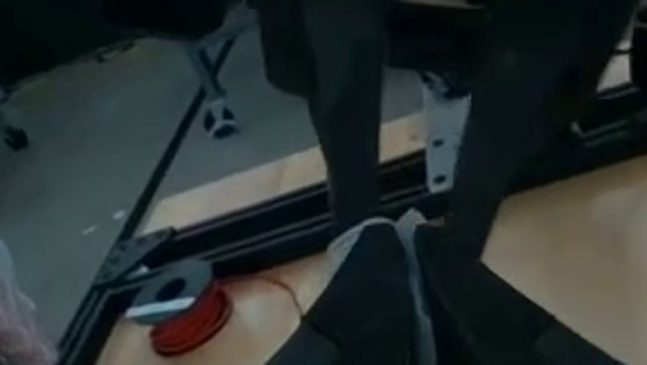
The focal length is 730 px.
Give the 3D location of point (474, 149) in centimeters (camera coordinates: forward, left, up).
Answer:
(14.2, -3.0, 0.6)

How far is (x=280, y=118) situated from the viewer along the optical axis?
2.718m

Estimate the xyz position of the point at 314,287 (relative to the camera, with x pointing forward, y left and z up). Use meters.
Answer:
(0.525, 0.006, -0.074)

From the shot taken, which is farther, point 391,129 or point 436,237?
point 391,129

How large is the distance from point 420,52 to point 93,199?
279.9 centimetres

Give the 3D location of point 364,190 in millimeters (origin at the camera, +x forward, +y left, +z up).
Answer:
(139, -8, -1)

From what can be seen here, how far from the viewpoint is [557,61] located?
0.149 metres

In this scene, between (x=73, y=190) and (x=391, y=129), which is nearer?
(x=391, y=129)

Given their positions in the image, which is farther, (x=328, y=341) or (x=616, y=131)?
(x=616, y=131)

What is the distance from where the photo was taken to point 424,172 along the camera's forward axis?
0.557 meters

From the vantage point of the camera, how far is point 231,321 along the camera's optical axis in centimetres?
53.6

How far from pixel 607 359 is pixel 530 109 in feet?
0.270

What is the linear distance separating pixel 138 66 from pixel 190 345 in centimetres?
388.8

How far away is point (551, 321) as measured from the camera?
0.246 feet

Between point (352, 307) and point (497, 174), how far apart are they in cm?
7.0

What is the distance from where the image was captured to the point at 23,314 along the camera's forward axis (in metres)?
1.374

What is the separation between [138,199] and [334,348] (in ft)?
8.746

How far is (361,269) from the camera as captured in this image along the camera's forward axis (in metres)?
0.089

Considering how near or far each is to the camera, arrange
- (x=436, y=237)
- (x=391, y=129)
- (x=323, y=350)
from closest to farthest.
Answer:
(x=323, y=350) < (x=436, y=237) < (x=391, y=129)

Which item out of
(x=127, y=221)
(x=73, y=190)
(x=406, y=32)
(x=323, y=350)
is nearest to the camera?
(x=323, y=350)

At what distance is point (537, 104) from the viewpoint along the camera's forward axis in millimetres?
143

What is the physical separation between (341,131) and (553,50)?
4.8 cm

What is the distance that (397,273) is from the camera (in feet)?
0.289
